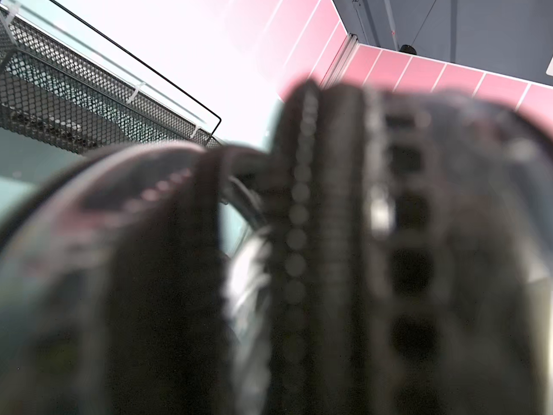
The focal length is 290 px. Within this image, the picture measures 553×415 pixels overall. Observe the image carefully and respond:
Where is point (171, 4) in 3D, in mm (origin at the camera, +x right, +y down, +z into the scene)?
(-191, -356, 554)

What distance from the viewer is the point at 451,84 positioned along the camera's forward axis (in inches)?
28.48

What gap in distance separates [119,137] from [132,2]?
9.19 inches

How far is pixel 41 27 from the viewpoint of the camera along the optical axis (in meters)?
0.458

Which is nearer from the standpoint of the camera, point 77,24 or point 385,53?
point 77,24

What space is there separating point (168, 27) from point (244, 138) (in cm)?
30.6

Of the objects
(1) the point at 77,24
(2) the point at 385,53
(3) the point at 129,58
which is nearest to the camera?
(1) the point at 77,24

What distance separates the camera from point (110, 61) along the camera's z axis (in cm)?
52.7

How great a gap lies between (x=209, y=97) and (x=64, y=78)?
0.917 ft

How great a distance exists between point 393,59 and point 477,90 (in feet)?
0.879

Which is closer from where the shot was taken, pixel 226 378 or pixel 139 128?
pixel 226 378

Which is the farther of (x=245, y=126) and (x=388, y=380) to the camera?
(x=245, y=126)

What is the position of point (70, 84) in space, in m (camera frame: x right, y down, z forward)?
(-0.309, -0.178, 0.478)

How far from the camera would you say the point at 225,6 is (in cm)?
62.2

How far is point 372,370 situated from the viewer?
0.173 ft

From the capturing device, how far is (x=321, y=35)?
847 mm

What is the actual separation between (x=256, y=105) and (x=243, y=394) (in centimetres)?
79.2

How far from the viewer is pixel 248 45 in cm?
69.9

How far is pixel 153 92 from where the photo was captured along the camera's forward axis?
23.33 inches

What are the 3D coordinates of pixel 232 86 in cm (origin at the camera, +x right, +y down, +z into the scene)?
(-10.2, -27.9, 71.6)

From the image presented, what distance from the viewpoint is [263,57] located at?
0.744 metres

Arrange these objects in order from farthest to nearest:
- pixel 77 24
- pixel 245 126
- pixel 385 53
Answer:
pixel 385 53, pixel 245 126, pixel 77 24

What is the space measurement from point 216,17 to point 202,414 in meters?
0.707
